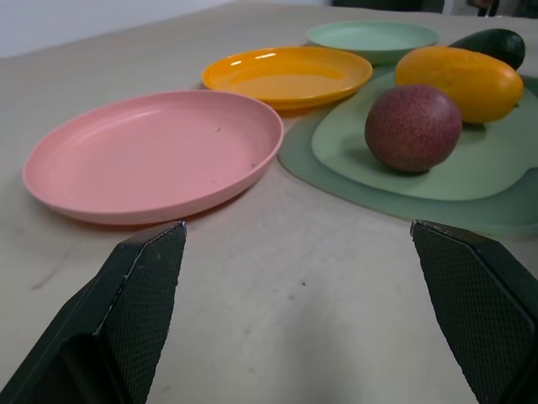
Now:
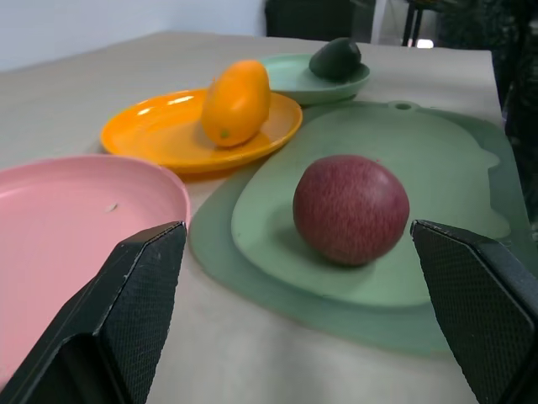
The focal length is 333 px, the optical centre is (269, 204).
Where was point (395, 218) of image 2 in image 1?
[449, 129]
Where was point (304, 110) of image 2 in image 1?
[374, 68]
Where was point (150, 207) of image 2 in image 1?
[247, 129]
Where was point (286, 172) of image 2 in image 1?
[356, 112]
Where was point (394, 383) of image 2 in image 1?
hidden
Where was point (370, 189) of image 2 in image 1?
[430, 106]
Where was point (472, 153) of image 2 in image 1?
[533, 105]
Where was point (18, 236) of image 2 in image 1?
[151, 144]
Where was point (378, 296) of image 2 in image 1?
[429, 194]
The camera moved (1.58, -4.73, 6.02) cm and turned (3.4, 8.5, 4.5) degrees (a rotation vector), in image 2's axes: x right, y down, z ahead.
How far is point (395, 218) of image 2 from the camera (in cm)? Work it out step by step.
Same point in image 1: (449, 129)
Lens distortion: small
Corrected for the turn = (449, 129) rotated by (-3.4, -8.5, -4.5) degrees = (383, 143)
Disparity in y = 143 − 218 = -75 px
Pixels from centre = 143 − 204 = -61 px
Depth = (focal length × move down − pixels from centre × move ahead) ÷ disparity = (333 × (-4.73) − (-61) × 6.02) ÷ (-75) = (-1575.09 − (-367.22)) ÷ (-75) = -1207.87 ÷ (-75) = 16.1 cm
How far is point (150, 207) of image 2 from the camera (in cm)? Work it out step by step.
Same point in image 1: (247, 129)
Lens distortion: small
Corrected for the turn = (247, 129) rotated by (-3.4, -8.5, -4.5) degrees = (192, 152)
Disparity in y = 152 − 207 = -55 px
Pixels from centre = 152 − 204 = -52 px
Depth = (focal length × move down − pixels from centre × move ahead) ÷ disparity = (333 × (-4.73) − (-52) × 6.02) ÷ (-55) = (-1575.09 − (-313.04)) ÷ (-55) = -1262.05 ÷ (-55) = 22.9 cm
